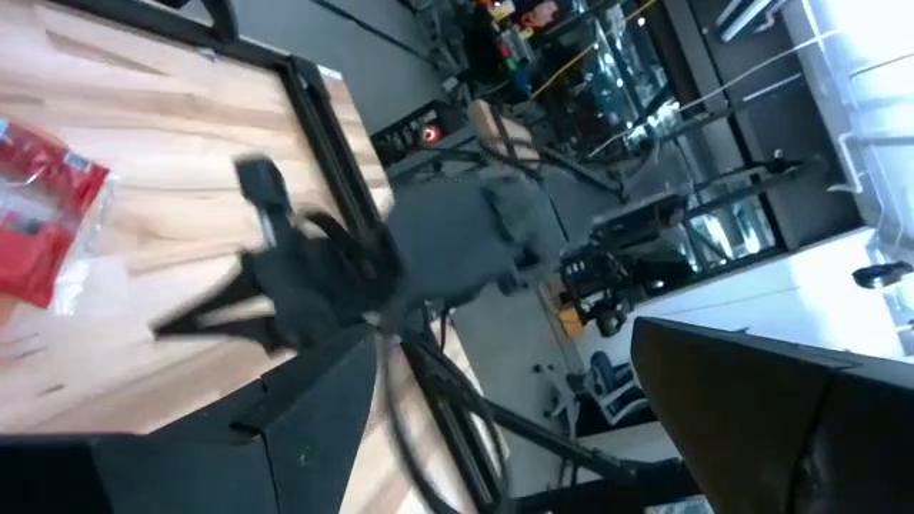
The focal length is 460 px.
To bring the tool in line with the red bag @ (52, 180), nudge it left.
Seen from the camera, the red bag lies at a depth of 11.0 in.
